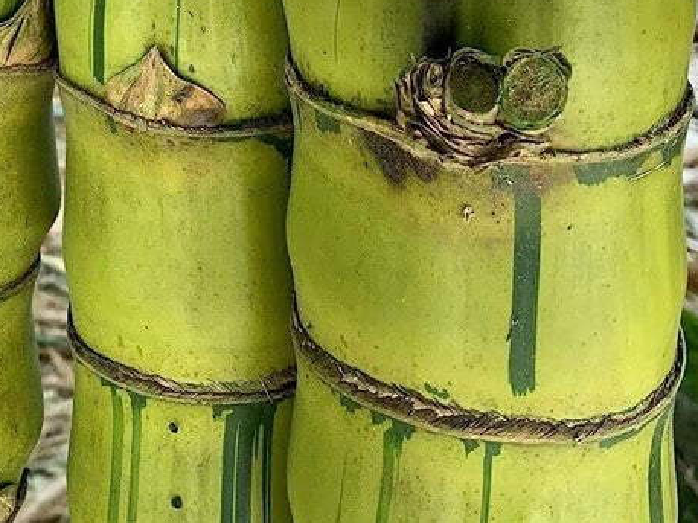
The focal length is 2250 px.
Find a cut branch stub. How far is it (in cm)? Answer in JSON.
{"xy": [482, 102], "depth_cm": 43.9}
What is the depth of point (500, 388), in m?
0.469
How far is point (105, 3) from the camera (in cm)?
53.0
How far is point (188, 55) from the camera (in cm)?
52.7
